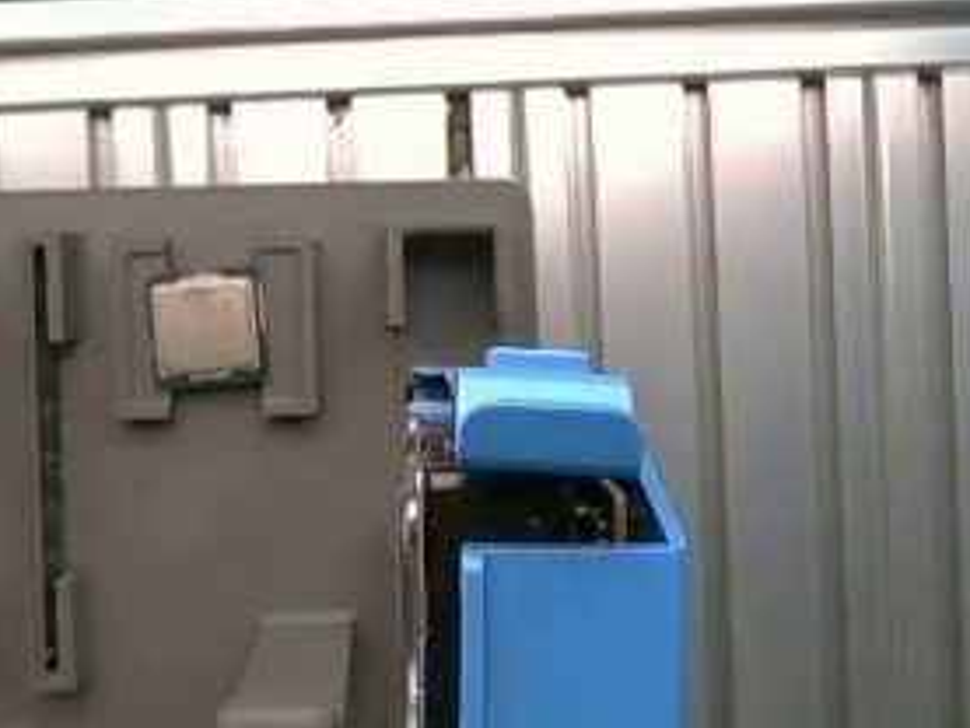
(1) Poking the small square silver chip at (201, 330) so it moves away from the image's vertical centre line: right or left side?
Solution: right
(2) Putting the small square silver chip at (201, 330) into the spot the disk currently occupies means moving it which way in the image, left or right?
Solution: right
(3) With a dark bar growing down from the image's top, would the disk stay uncovered longer than the small square silver chip at (201, 330)?
Solution: yes
(4) Sweeping your gaze down the frame from its upper edge, which would you notice first, the small square silver chip at (201, 330) or the disk?
Solution: the small square silver chip
(5) Suppose a cable pulls the small square silver chip at (201, 330) and the disk toward the lens at the same speed. Does the small square silver chip at (201, 330) arrive first?
Solution: no
